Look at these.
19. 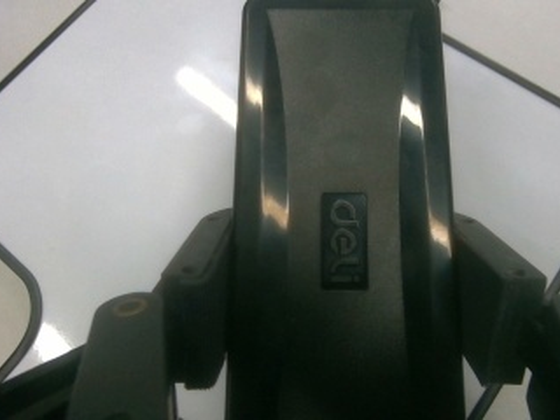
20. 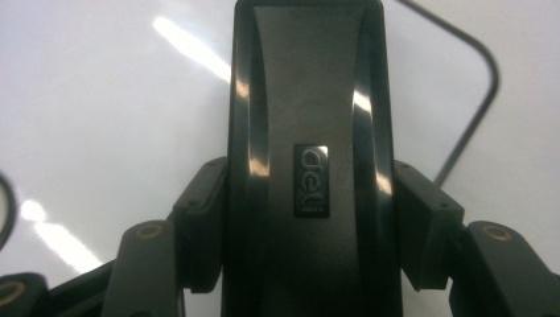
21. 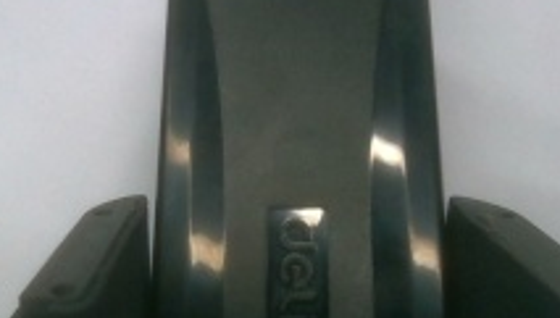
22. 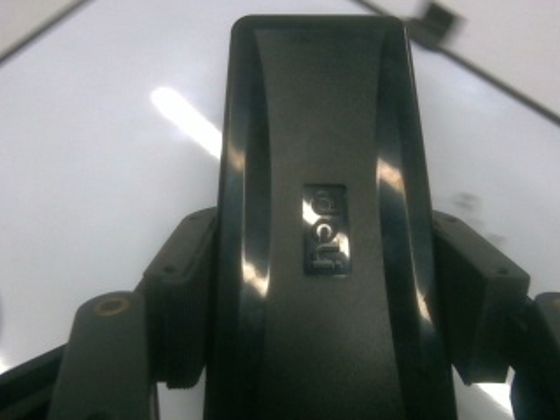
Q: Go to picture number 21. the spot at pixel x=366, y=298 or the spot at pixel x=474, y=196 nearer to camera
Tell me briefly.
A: Going with the spot at pixel x=366, y=298.
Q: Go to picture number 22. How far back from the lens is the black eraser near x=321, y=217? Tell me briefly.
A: Approximately 7.8 cm.
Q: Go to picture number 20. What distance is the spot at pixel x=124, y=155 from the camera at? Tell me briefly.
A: It's about 11.7 cm away.
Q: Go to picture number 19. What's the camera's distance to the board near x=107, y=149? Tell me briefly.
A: It's 14.4 cm away.
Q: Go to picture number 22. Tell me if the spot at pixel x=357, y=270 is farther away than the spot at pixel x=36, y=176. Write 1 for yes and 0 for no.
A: 0
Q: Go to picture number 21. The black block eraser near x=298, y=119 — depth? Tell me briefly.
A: Looks like 8.8 cm.
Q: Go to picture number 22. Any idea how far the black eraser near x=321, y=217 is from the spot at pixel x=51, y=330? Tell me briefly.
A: Best guess: 8.4 cm.
